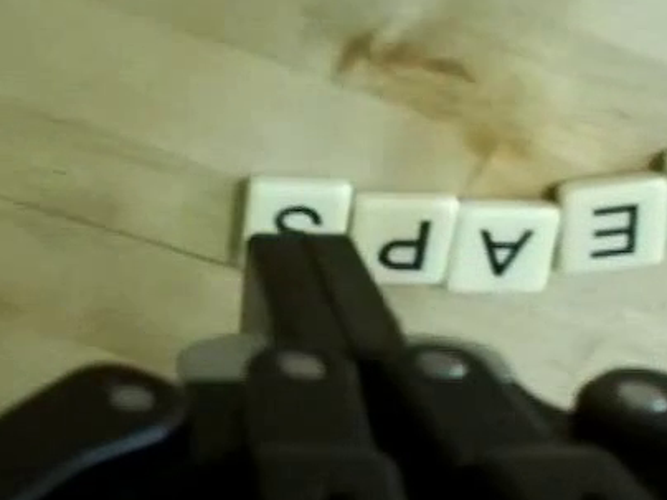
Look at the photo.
Looking through the camera, the surface at (398, 0) is about 0.209 m away.
The range from the camera to the word at (506, 250) is 0.236 m.
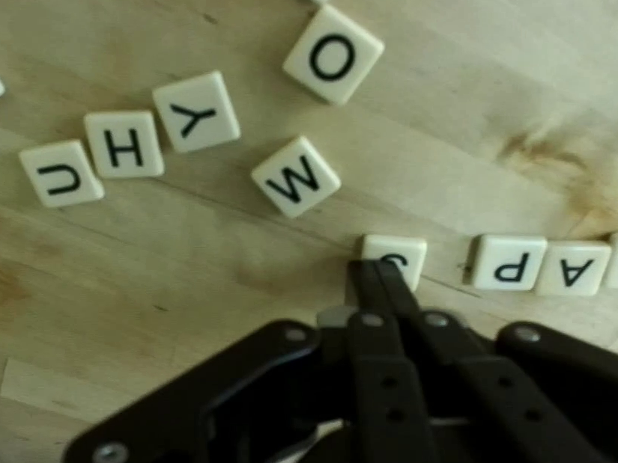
Looking through the camera, the surface at (286, 105) is about 0.147 m away.
The range from the camera to the surface at (446, 29) is 0.138 m.
